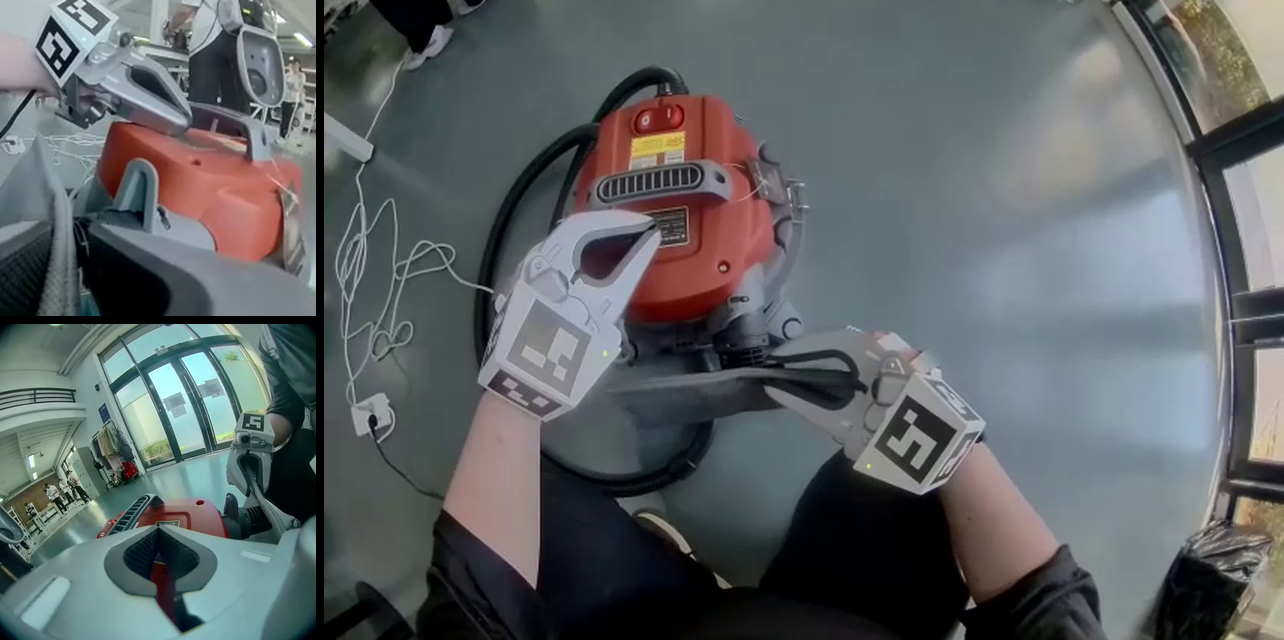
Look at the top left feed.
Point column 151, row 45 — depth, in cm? 151.8 cm
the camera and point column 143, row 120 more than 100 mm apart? yes
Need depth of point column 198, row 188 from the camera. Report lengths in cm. 16.6 cm
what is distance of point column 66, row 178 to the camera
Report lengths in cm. 93.2 cm
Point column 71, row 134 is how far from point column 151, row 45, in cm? 94.6 cm
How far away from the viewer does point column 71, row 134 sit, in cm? 156.7 cm
